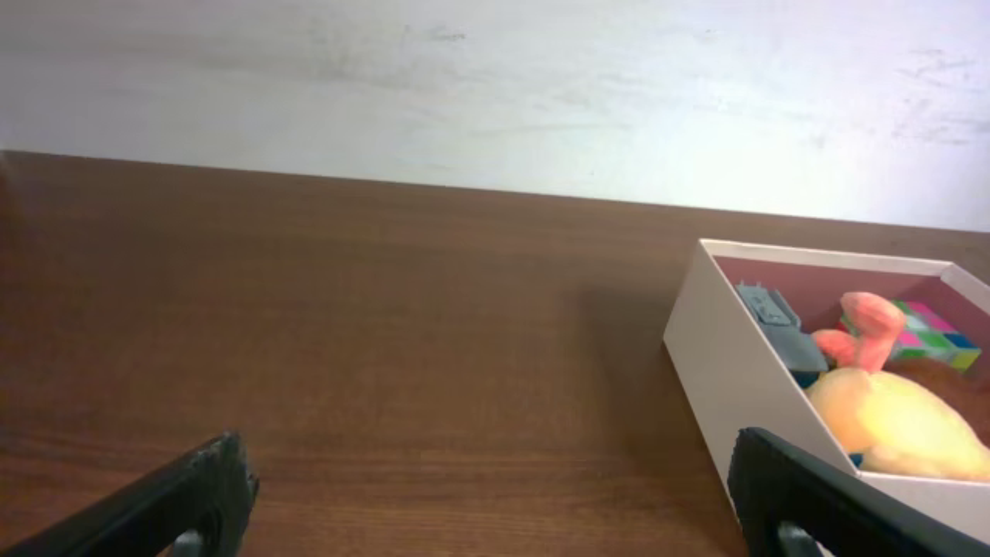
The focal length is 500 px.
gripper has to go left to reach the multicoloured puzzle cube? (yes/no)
No
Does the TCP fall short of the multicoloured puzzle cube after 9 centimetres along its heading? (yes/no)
Yes
